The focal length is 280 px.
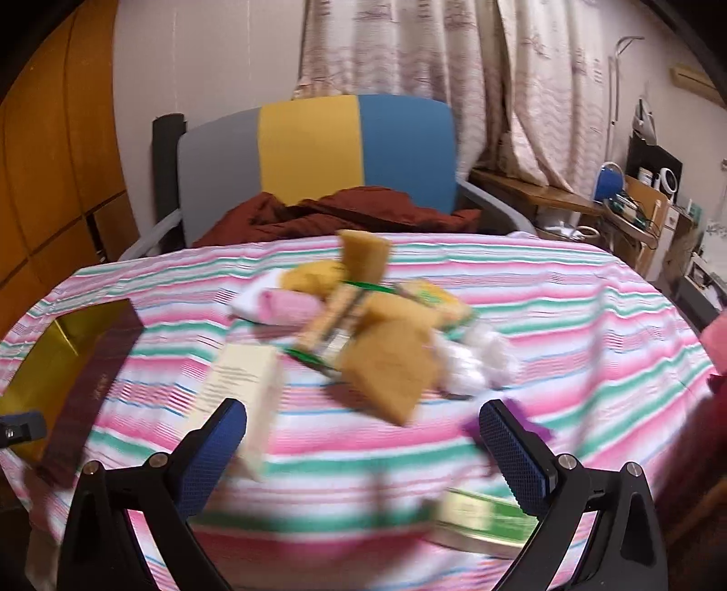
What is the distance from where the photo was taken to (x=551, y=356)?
0.266m

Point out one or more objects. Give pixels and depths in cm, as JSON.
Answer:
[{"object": "red-brown cloth", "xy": [346, 214], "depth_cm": 61.1}, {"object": "big sponge", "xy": [391, 368], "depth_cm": 20.2}, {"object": "green box", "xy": [482, 518], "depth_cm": 11.9}, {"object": "carton", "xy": [246, 382], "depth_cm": 18.3}]

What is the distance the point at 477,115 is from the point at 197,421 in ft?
4.516

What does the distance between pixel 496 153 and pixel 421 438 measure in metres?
1.387

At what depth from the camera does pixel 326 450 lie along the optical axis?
0.647 ft

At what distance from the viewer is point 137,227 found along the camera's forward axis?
1156 mm

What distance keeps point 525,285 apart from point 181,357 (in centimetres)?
48.5

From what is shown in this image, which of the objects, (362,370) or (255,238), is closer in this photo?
(362,370)

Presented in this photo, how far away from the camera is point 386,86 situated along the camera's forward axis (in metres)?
0.903

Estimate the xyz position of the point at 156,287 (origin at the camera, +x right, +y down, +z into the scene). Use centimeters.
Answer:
(-37.3, -5.6, 40.5)

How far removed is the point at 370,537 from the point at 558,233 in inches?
46.93

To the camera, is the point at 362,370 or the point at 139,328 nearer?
the point at 362,370

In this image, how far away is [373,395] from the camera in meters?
0.202

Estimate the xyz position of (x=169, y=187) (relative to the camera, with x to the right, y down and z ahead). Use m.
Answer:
(-0.856, -0.580, 0.927)

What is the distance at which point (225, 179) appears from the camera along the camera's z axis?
88.5cm

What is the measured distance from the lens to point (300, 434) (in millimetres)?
208

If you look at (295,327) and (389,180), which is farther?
(389,180)

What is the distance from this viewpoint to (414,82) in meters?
0.882
